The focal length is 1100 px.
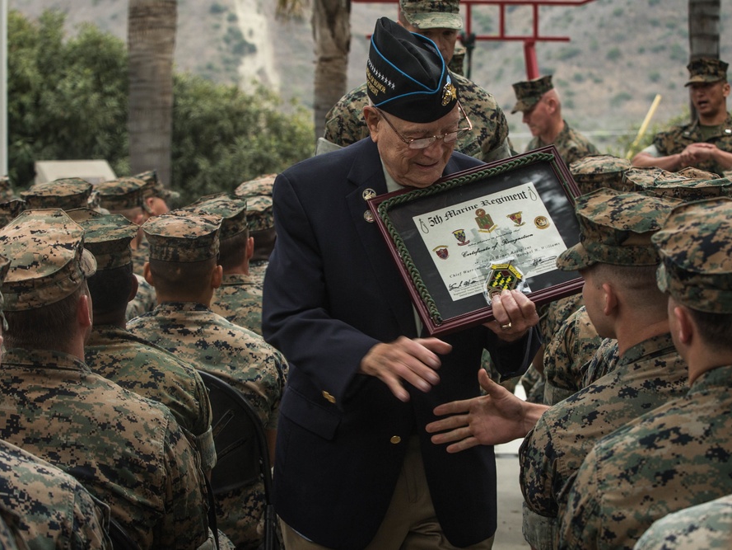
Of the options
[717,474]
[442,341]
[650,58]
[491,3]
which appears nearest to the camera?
[717,474]

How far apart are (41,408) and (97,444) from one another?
205mm

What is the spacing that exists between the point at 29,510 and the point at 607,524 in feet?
4.48

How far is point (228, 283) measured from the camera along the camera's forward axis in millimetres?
6016

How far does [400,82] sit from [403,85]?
0.04 ft

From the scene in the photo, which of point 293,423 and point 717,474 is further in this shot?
point 293,423

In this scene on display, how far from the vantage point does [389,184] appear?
11.9ft

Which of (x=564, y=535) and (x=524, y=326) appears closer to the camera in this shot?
(x=564, y=535)

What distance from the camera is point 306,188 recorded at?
11.7 feet

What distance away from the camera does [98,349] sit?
409cm

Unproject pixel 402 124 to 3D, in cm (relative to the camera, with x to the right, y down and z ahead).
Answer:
(11, -47, 345)

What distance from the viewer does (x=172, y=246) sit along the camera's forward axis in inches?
197

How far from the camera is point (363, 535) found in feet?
11.3

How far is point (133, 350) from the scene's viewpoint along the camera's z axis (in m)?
4.15

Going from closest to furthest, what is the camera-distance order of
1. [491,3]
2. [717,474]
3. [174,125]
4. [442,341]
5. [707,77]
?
[717,474] → [442,341] → [707,77] → [491,3] → [174,125]

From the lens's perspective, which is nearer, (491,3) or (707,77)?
(707,77)

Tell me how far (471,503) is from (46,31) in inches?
844

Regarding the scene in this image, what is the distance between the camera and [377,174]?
3.61 meters

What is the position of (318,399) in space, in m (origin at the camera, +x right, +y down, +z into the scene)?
(-0.15, 0.40, 3.51)

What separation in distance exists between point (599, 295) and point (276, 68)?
7280 centimetres

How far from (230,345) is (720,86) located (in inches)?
239

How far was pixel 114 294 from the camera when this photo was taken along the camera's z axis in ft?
13.8

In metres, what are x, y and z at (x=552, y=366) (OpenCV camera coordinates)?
(0.84, 0.41, 4.93)
